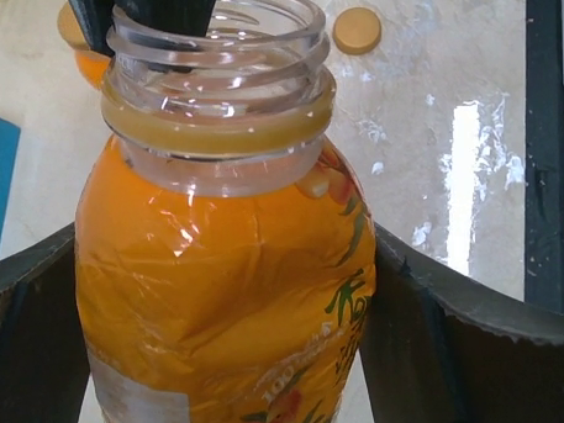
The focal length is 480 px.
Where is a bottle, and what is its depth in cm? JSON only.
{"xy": [226, 239], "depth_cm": 7.7}
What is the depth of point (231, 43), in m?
0.072
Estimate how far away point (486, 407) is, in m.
0.061
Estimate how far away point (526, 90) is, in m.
0.373
